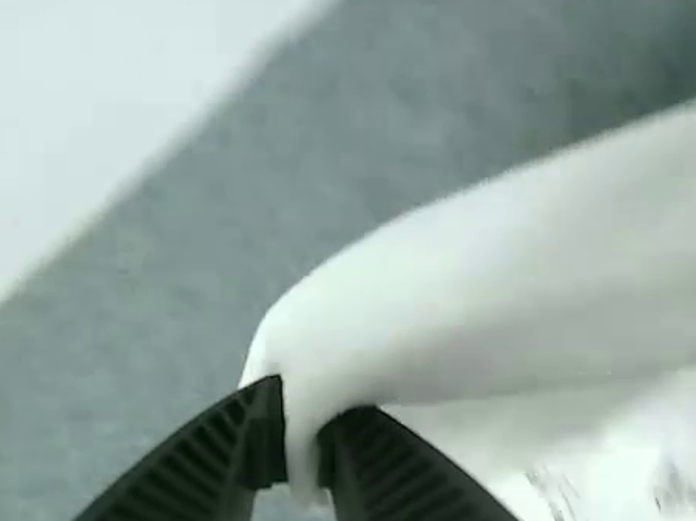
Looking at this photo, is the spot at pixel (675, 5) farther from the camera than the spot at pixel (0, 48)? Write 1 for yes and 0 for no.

0

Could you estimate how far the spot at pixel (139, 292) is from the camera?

483 mm

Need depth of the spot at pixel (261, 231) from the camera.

435 mm

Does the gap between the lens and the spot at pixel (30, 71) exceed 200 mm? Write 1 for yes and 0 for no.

1

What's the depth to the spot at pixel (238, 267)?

440 mm

